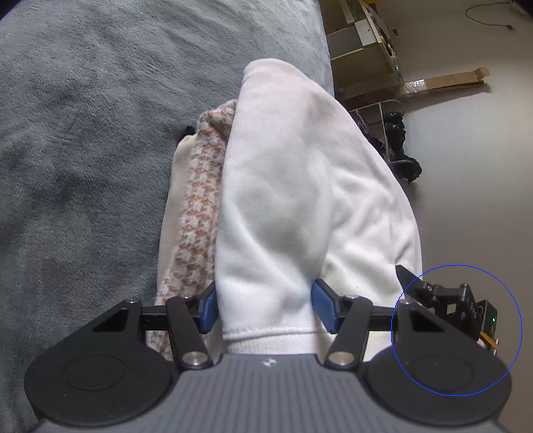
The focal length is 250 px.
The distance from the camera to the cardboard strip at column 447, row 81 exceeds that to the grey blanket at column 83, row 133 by 34 in.
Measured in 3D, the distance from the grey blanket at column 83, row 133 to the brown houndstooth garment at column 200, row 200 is 6 in.
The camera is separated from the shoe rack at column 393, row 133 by 49 in.
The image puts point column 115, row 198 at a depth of 8 in.
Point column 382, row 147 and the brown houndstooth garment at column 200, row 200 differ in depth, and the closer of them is the brown houndstooth garment at column 200, row 200.
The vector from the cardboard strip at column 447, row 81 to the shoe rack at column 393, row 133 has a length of 22 in.
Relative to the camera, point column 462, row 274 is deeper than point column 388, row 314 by 38 in.
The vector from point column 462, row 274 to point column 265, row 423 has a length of 59 in.
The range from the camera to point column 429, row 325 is 3 in.
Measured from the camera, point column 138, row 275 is 9 in away.
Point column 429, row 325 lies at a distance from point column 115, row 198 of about 10 in.
